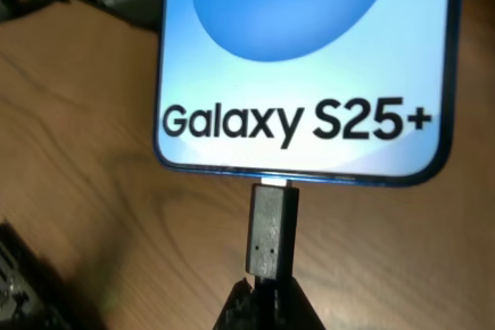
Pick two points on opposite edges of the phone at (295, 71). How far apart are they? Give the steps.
Real size ≈ 6.8 cm
Edge pixels: (160, 64), (454, 80)
Apparent size = √((454 − 160)² + (80 − 64)²) = 294 px
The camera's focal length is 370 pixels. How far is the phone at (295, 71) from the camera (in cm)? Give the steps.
Depth = focal length × real size / apparent size = 370 × 6.8 / 294 = 8.6 cm
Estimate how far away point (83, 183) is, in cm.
44.3
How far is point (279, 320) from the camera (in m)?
0.070
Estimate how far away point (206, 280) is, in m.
0.340
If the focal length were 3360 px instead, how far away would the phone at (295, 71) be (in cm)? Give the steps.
Depth = focal length × real size / apparent size = 3360 × 6.8 / 294 = 77.7 cm
